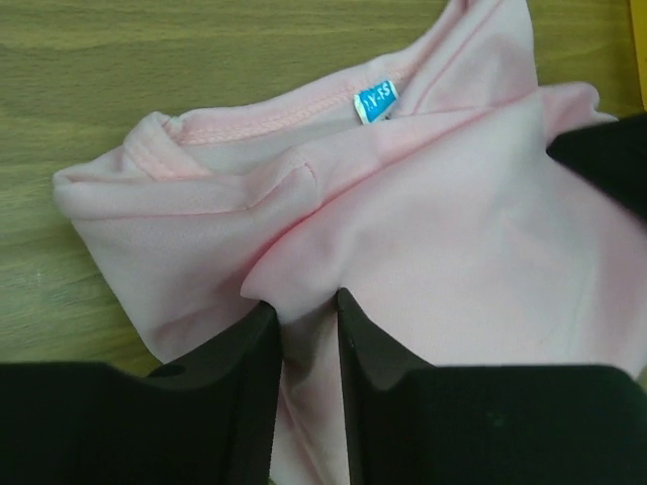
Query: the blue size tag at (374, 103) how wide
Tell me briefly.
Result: About 0.014m.
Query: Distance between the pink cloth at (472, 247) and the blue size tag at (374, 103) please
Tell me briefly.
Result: 0.080m
